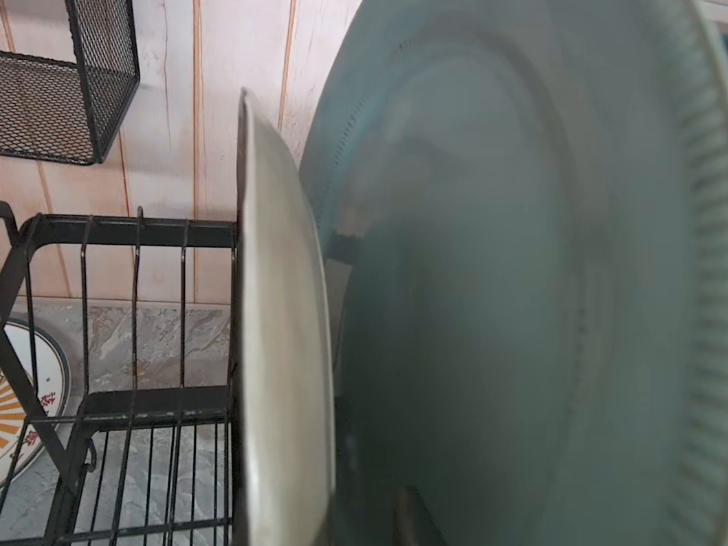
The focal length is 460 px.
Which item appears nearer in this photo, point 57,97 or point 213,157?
point 57,97

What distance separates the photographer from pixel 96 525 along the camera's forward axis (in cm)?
35.6

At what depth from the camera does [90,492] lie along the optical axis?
37.1cm

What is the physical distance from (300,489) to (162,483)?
1.232 feet

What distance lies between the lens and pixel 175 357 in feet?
1.521

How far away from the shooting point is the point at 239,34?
1.185 feet

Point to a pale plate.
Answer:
(284, 359)

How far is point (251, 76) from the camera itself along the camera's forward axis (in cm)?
38.5

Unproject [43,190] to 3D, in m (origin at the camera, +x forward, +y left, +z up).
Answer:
(0.416, 0.305, 0.073)

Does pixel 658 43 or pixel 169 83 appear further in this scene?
pixel 169 83

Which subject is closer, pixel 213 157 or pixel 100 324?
pixel 213 157

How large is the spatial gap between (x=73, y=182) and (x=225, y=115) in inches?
6.29

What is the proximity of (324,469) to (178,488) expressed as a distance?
0.368 meters

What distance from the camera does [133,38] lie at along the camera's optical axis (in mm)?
300

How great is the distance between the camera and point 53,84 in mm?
344

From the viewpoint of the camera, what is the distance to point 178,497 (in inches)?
15.03

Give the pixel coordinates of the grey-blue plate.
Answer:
[510, 253]

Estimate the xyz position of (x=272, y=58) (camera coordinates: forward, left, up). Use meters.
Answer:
(0.379, 0.079, 0.170)
